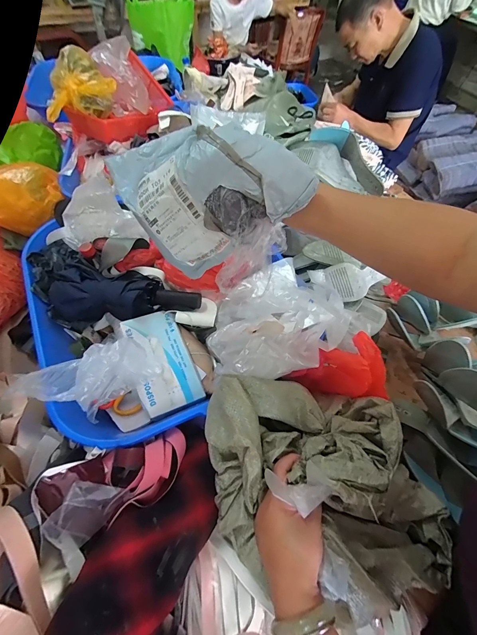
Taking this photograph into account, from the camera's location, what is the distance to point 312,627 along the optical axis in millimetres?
287

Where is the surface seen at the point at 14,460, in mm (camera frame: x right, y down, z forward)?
(-339, 216, 436)

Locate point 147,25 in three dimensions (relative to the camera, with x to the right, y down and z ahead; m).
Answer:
(-0.447, -1.440, 1.419)

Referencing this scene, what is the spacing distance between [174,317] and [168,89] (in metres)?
1.205

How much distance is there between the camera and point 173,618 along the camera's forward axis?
1.293 feet

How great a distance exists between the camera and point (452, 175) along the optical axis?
75.52 inches

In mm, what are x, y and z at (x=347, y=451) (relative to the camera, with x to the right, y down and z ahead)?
(138, 170, 365)

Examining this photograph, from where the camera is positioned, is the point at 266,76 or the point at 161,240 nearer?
the point at 161,240

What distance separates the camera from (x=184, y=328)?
24.31 inches

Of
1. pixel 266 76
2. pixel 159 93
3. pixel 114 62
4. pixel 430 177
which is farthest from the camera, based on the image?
pixel 430 177

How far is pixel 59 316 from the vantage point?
0.599 meters

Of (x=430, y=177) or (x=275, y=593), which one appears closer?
(x=275, y=593)

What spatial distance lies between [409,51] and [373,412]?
4.965ft

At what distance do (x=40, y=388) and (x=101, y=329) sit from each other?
21.5cm

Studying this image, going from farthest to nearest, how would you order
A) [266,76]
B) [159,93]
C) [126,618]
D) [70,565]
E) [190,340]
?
[266,76] > [159,93] > [190,340] > [70,565] > [126,618]

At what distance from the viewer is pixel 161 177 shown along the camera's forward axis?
32.9cm

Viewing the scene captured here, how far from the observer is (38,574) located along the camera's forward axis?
1.079ft

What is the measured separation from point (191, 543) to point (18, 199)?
85.7 cm

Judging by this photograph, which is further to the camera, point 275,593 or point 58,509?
point 58,509

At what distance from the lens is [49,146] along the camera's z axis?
1048 millimetres

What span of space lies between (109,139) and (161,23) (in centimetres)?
100.7

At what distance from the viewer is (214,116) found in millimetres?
732

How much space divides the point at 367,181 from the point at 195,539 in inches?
31.95
